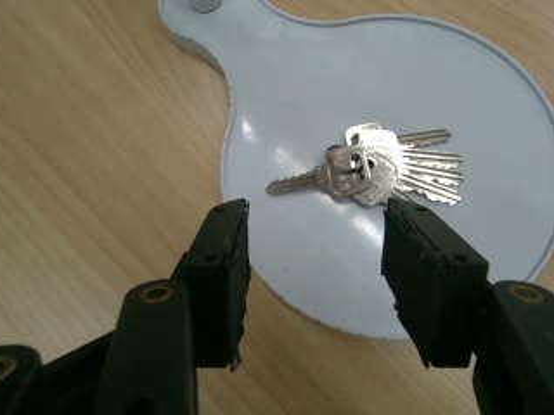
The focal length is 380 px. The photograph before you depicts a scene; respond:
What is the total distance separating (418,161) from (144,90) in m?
0.163

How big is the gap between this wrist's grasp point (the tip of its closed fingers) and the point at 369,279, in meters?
0.075

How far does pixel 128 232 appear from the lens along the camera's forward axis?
21.0 centimetres

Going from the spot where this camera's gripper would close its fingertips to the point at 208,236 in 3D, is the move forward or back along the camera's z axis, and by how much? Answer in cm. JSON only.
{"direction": "back", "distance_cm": 2.9}

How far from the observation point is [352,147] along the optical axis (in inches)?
7.37

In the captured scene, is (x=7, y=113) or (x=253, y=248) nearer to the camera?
(x=253, y=248)

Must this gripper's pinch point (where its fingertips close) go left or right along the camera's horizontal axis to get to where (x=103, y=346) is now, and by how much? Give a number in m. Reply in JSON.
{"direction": "left", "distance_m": 0.042}

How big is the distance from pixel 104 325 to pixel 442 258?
18.6 cm

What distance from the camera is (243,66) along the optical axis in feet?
0.687

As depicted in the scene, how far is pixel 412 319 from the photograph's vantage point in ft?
0.275

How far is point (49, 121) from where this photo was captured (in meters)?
0.233

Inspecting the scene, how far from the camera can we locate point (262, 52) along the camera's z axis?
211mm

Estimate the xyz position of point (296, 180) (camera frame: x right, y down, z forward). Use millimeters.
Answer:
(10, -13, 190)

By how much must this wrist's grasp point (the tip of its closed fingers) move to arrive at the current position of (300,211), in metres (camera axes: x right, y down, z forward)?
(0.000, -0.004, 0.075)

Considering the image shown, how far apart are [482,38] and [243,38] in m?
0.128

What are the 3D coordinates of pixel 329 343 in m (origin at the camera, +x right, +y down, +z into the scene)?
(0.026, 0.067, 0.183)

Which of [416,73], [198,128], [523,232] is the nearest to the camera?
[523,232]

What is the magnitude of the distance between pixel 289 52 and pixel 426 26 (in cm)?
7.6

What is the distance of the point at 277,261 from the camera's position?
181mm

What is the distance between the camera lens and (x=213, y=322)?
0.075 m

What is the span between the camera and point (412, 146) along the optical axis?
0.621ft

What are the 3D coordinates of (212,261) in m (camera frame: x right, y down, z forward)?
(-0.013, 0.011, 0.075)

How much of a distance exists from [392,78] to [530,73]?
77 mm

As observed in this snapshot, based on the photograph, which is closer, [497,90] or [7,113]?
[497,90]

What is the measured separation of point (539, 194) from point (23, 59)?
1.021 ft

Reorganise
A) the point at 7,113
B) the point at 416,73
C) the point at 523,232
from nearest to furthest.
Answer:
the point at 523,232, the point at 416,73, the point at 7,113
